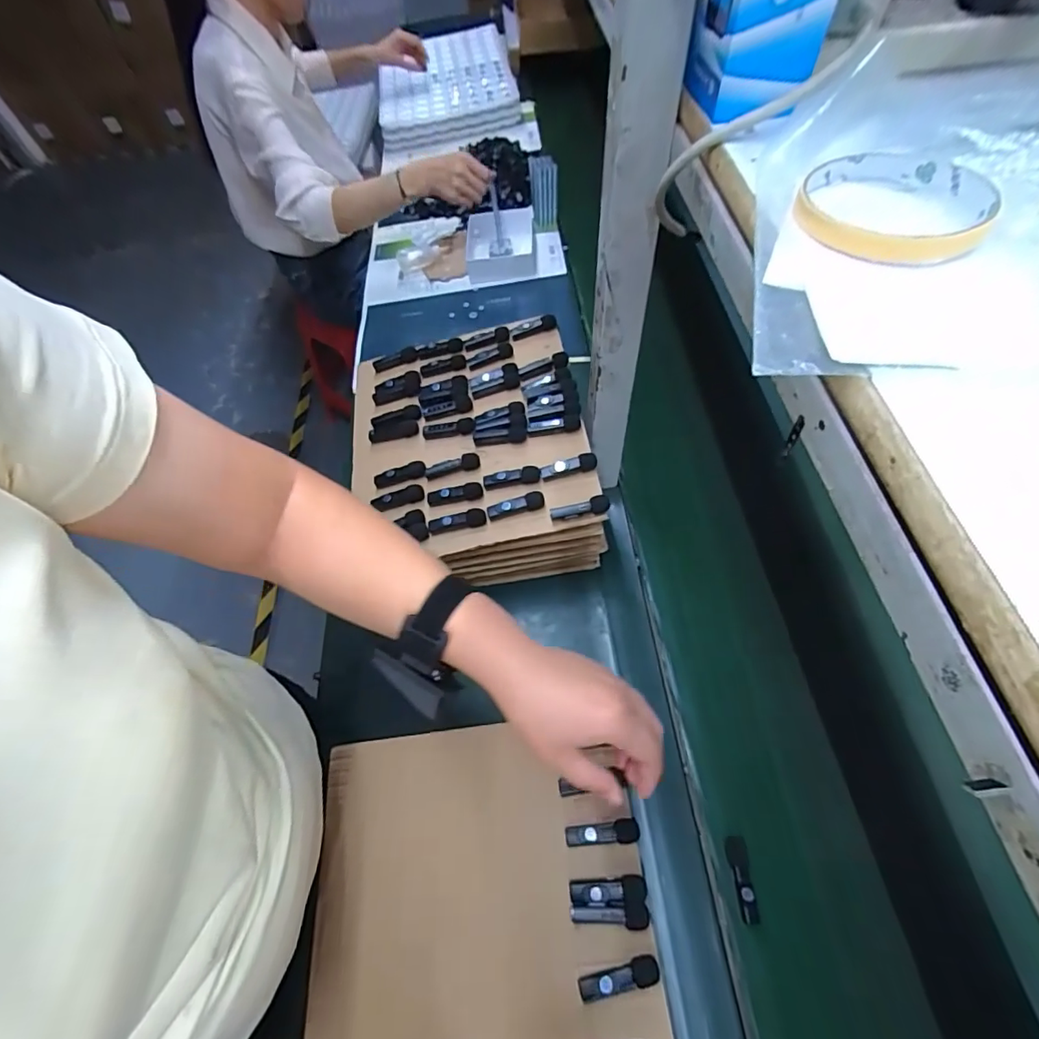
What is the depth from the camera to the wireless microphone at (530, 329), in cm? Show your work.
Edge pixels: (510, 334), (556, 320)
True span across the line of sight ~ 6.7 cm
Span in the image = sqrt((556 - 510)**2 + (334 - 320)**2) = 48 px
Focal length ~ 510 px
Distance = focal length * true span / span in the image = 510 * 6.7 / 48 = 71.2 cm
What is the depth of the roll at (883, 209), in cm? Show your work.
Edge pixels: (797, 192), (992, 224)
True span across the line of sight ~ 9.2 cm
Span in the image = sqrt((992 - 797)**2 + (224 - 192)**2) = 198 px
Distance = focal length * true span / span in the image = 510 * 9.2 / 198 = 23.7 cm
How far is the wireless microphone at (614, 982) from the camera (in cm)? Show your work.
Edge pixels: (578, 988), (658, 967)
True span across the line of sight ~ 6.8 cm
Span in the image = sqrt((658 - 578)**2 + (988 - 967)**2) = 83 px
Distance = focal length * true span / span in the image = 510 * 6.8 / 83 = 41.8 cm
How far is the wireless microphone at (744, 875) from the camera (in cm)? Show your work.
Edge pixels: (733, 835), (751, 926)
True span across the line of sight ~ 8.7 cm
Span in the image = sqrt((751 - 733)**2 + (926 - 835)**2) = 93 px
Distance = focal length * true span / span in the image = 510 * 8.7 / 93 = 47.7 cm
